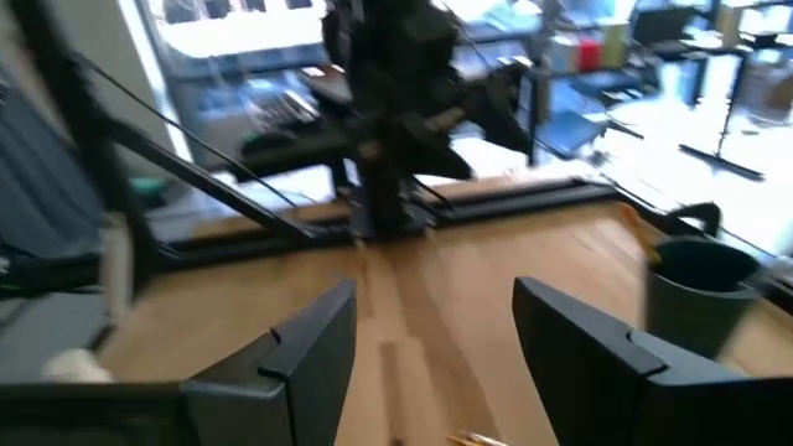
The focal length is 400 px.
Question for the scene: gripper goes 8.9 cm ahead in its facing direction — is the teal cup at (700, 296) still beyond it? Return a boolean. True
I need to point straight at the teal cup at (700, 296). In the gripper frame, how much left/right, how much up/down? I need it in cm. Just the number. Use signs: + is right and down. (19.9, 9.3)
